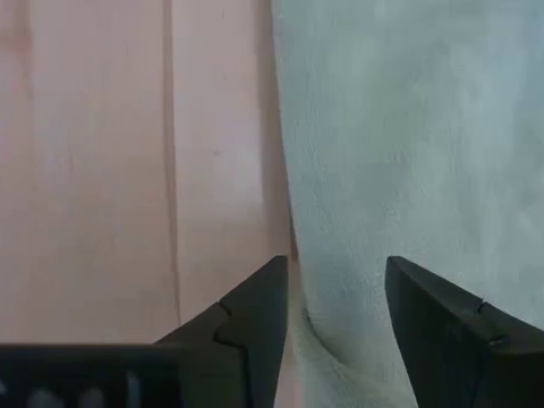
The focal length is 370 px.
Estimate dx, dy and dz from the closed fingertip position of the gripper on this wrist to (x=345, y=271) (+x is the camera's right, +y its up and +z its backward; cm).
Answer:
(1.0, -0.8, -3.8)

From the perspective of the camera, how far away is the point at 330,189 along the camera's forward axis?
0.477ft

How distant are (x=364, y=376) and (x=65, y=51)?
0.536 feet

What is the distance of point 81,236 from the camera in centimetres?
13.0

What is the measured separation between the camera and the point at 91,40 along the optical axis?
13.2cm

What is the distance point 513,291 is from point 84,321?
0.628ft

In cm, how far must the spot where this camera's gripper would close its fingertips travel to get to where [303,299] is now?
4.4

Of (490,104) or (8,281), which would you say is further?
(490,104)

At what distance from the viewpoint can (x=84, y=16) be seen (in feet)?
0.432

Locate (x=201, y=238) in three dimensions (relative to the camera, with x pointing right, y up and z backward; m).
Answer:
(-0.026, -0.013, -0.141)

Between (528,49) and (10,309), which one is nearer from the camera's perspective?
(10,309)

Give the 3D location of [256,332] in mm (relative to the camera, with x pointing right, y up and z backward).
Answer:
(-3, -23, -66)

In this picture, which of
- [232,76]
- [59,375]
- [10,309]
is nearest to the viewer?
[59,375]

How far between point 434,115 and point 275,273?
0.115 meters

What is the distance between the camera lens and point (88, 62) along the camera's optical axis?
0.433 ft

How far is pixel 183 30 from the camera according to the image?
0.141 meters

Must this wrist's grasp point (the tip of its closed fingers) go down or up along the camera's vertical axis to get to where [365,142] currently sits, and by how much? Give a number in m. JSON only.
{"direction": "up", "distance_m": 0.045}

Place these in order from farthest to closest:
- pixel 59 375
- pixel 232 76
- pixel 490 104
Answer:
pixel 490 104 > pixel 232 76 > pixel 59 375

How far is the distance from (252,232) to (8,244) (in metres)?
0.080

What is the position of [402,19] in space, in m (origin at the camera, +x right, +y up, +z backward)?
(0.057, 0.081, -0.157)

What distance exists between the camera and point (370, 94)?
15.1 centimetres

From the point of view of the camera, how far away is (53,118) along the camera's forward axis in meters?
0.129

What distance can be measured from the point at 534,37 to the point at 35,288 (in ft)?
0.800

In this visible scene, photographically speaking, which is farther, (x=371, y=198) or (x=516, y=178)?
(x=516, y=178)

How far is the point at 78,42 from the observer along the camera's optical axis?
5.16 inches

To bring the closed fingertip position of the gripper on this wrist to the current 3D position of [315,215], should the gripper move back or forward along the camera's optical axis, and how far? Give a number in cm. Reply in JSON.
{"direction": "forward", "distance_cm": 3.7}

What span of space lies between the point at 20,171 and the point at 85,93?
0.033m
